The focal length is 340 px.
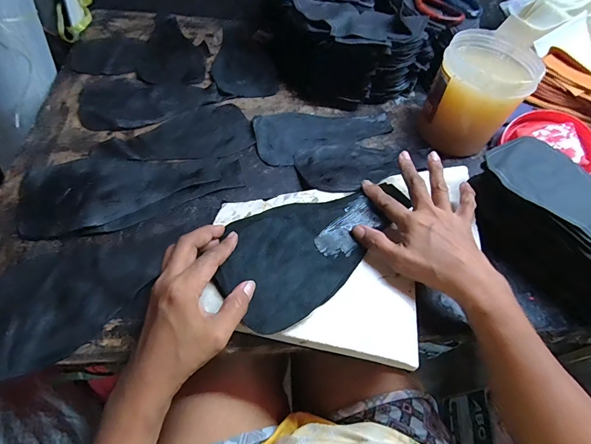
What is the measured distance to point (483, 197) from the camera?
403 mm

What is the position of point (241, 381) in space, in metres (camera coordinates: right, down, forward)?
(-0.058, 0.171, 0.364)

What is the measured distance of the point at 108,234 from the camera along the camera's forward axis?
0.361 m

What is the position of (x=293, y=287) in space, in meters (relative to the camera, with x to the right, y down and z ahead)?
(-0.002, 0.062, 0.320)

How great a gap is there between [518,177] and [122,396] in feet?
1.411

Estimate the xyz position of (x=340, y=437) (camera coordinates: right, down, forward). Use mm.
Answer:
(41, 199, 312)

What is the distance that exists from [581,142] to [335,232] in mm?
409

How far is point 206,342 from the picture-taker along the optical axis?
10.37 inches

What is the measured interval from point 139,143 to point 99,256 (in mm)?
169

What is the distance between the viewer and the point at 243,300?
0.292 m

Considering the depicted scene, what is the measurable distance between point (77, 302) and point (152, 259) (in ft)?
0.245

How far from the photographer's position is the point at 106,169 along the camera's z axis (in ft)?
1.338

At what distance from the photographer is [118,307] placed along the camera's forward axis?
32.0cm

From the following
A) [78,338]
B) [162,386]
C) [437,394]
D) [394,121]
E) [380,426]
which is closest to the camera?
[162,386]

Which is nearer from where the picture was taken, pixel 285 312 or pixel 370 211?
pixel 285 312

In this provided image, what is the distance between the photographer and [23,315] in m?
0.303

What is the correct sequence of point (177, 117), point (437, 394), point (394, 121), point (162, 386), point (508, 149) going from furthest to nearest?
point (437, 394) > point (394, 121) > point (177, 117) > point (508, 149) > point (162, 386)

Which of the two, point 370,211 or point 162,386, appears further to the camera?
point 370,211

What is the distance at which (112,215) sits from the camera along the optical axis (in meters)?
0.372

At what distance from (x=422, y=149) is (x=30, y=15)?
576 mm

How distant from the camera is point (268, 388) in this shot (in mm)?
388

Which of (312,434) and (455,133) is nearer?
(312,434)

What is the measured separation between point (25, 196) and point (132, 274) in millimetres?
160
